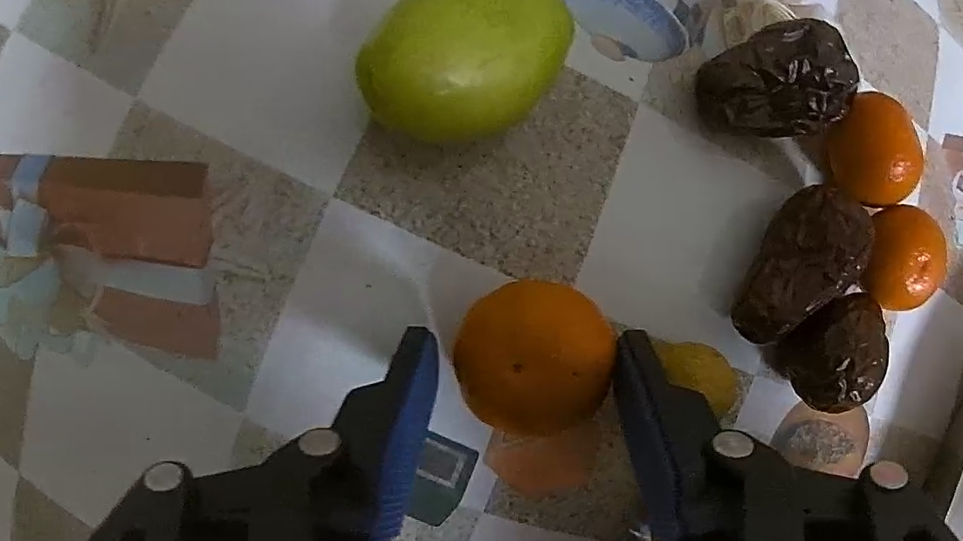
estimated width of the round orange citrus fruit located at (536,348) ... 3 centimeters
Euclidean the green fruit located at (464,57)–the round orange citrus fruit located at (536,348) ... 6 centimeters
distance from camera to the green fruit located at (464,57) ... 11 centimeters
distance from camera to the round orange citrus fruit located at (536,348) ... 11 centimeters
